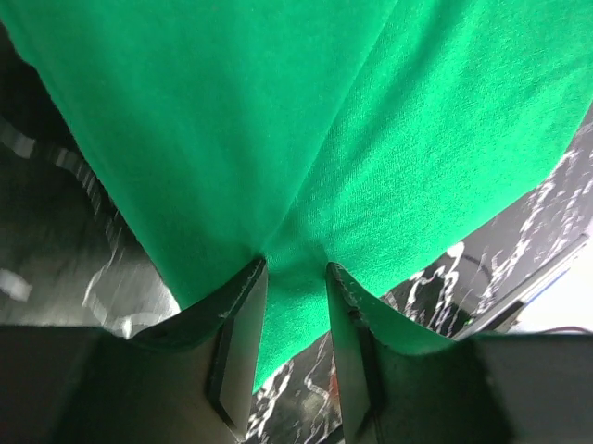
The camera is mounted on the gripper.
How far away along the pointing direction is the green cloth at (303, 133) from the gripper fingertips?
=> 1.8 cm.
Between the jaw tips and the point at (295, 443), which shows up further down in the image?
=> The point at (295, 443).
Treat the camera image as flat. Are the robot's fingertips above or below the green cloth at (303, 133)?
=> Below.
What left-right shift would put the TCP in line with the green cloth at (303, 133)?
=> Right 0.4 cm.
